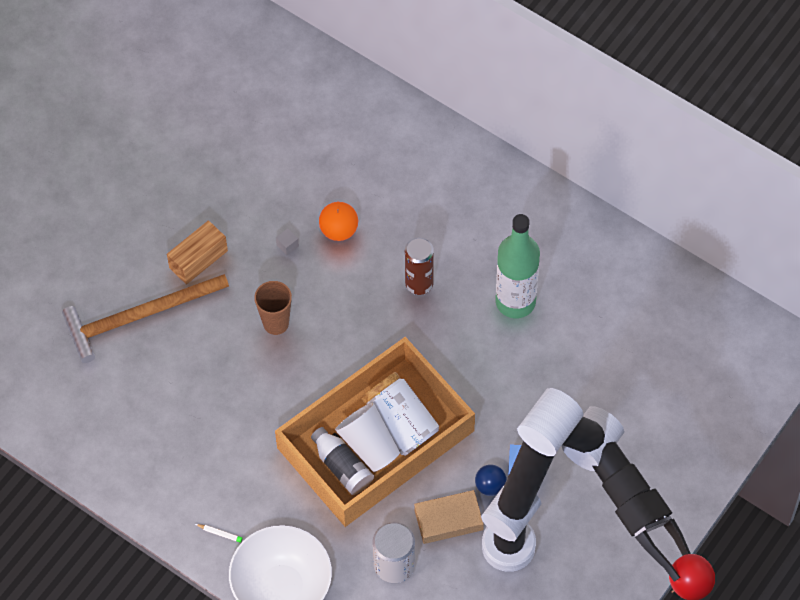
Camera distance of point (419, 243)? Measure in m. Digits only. 4.7
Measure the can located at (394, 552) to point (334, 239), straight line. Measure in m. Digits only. 0.7
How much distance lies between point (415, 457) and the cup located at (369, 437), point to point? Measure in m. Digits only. 0.1
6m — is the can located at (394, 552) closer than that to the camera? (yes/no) yes
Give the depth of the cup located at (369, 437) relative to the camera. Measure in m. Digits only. 4.5
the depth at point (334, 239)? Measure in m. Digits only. 4.8
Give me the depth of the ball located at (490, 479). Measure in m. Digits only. 4.5
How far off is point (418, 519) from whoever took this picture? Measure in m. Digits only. 4.5
